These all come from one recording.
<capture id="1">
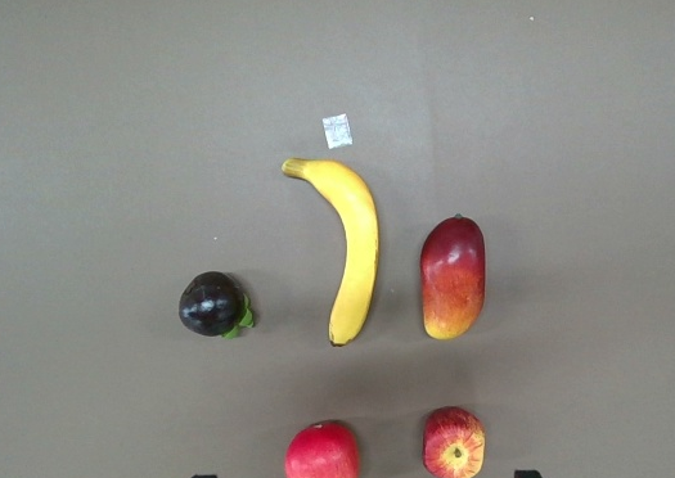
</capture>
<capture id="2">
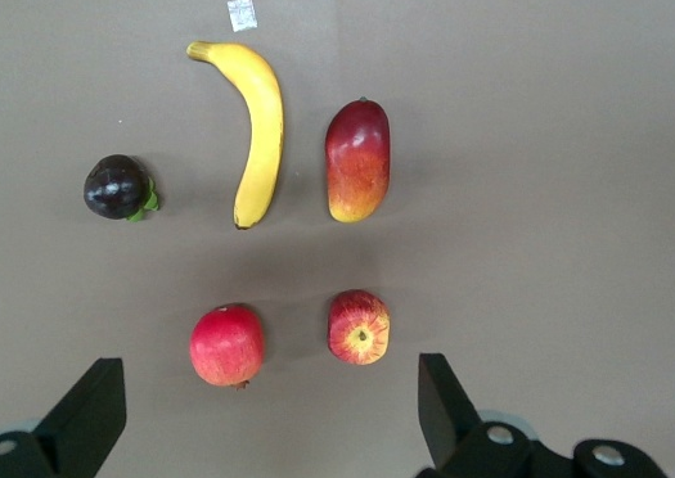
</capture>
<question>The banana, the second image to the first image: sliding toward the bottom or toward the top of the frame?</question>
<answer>Toward the bottom</answer>
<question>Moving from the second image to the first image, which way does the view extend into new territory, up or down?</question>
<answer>Up</answer>
